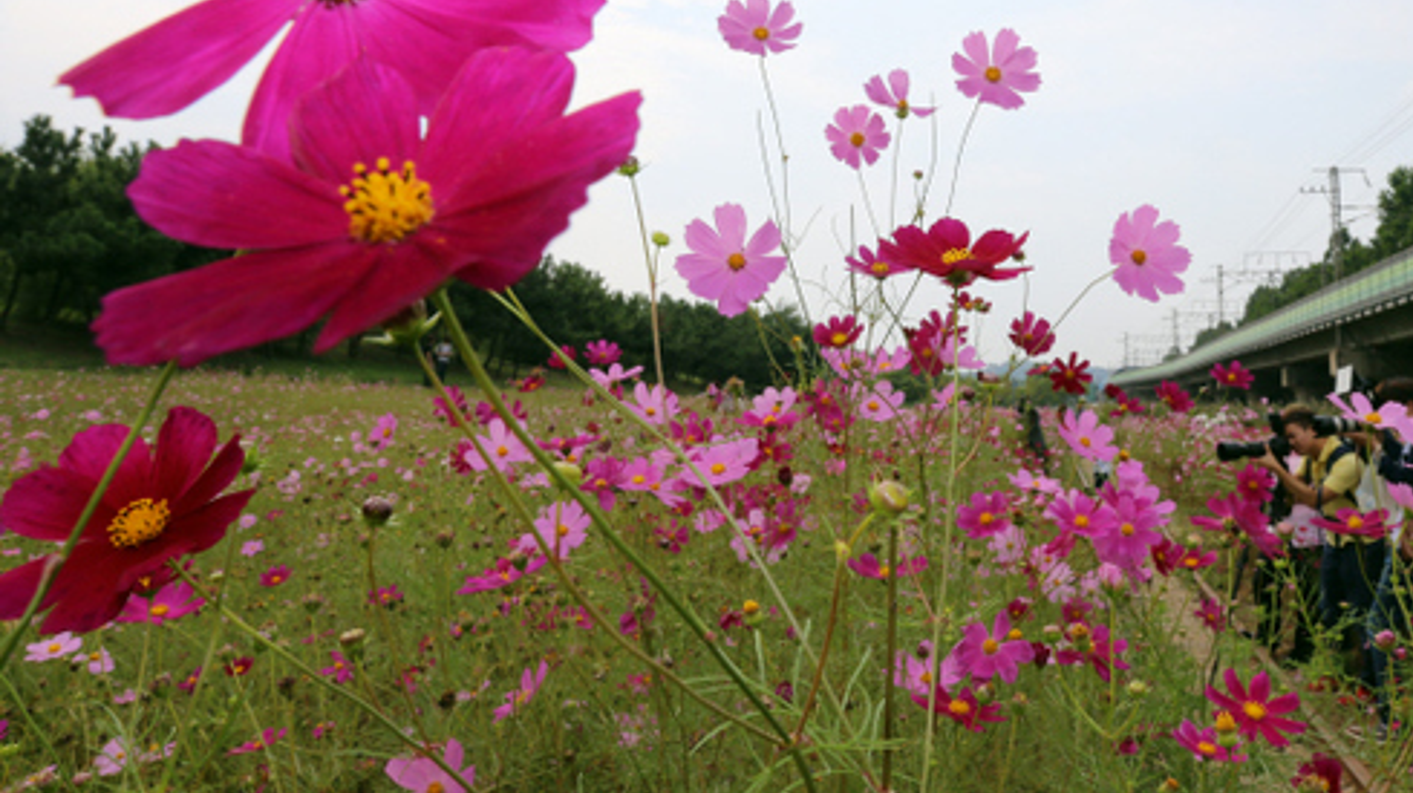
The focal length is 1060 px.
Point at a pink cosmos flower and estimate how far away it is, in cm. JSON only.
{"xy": [367, 206], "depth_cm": 14.9}
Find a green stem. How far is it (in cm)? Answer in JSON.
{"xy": [638, 563], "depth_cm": 14.9}
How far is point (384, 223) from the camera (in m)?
0.148
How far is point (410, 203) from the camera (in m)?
0.148
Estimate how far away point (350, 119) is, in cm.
14.9
